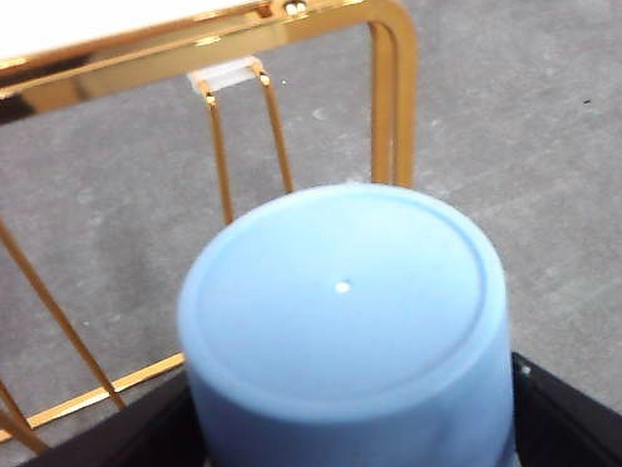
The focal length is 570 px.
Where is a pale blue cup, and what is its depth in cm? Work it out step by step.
Location: (344, 333)
Endpoints: (190, 385), (510, 367)
Apparent size = sqrt((510 - 190)**2 + (385 - 367)**2) = 321 px
Actual size ~ 5.2 cm
Distance from the camera = focal length * actual size / apparent size = 570 * 5.2 / 321 = 9.2 cm
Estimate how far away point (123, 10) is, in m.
0.493
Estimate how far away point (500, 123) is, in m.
0.408
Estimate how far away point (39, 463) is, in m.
0.085
